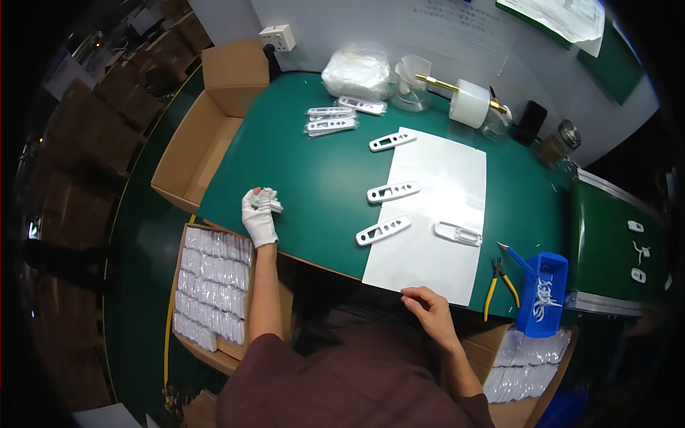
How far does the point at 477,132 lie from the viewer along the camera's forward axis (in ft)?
1.634

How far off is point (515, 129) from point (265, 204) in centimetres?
72.8

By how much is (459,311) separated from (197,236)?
2.731ft

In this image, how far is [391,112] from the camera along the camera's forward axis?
536 millimetres

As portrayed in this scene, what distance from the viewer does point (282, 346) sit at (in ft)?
1.153

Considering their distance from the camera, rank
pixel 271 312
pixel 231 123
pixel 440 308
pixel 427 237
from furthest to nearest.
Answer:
1. pixel 231 123
2. pixel 427 237
3. pixel 271 312
4. pixel 440 308

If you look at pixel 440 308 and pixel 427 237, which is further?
pixel 427 237

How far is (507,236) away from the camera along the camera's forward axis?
1.424ft

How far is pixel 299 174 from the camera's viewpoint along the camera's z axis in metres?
0.531

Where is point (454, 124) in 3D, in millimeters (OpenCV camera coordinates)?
(296, -268, 507)

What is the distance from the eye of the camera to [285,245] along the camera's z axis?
1.612ft

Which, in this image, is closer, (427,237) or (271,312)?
(271,312)

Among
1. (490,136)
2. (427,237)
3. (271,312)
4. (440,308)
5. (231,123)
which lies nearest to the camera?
(440,308)

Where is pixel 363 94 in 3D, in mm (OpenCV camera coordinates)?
(49, -360, 546)

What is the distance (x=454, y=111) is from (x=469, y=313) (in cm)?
54.1

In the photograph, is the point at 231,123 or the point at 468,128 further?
the point at 231,123

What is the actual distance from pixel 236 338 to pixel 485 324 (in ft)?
2.261

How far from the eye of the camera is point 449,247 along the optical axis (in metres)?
0.437

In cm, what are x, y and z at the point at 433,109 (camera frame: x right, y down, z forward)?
(24.5, -31.6, 52.3)

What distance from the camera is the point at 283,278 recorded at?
61.1 centimetres

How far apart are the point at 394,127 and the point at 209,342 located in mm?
819

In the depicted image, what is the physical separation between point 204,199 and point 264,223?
297 millimetres

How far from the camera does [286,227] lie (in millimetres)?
502
